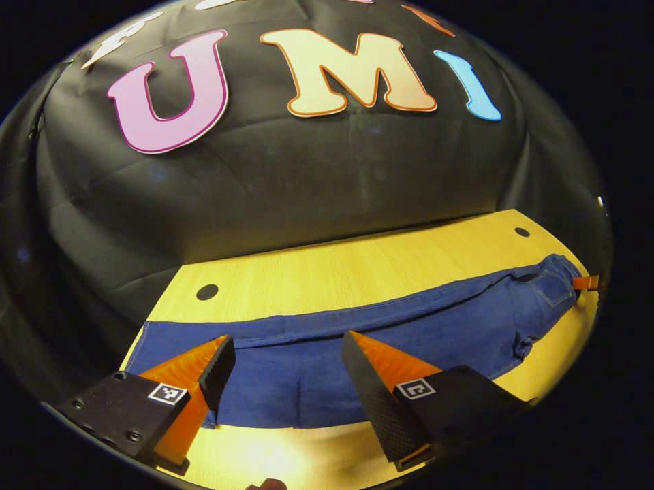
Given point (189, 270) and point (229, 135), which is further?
point (189, 270)

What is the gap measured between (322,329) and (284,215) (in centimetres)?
27.7

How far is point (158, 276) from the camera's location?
480mm

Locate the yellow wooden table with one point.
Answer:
(339, 272)

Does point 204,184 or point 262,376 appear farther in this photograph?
point 204,184

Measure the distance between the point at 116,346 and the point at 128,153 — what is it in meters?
0.760

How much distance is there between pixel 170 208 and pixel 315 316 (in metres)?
0.402

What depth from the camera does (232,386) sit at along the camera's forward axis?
19.2 cm

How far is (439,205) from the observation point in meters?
0.498

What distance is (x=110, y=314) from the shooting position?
43.9cm

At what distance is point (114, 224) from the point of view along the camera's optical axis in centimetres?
36.6

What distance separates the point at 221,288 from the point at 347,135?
0.438 m

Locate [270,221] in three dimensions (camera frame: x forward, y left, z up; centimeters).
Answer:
(45.4, 12.1, 5.8)

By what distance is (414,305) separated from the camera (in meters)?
0.307

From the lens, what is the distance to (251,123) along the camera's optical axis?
32.1cm

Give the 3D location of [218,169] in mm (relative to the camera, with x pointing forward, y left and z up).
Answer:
(363, 205, 172)

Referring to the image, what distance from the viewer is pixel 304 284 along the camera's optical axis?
1.310 feet

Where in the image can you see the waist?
(558,275)
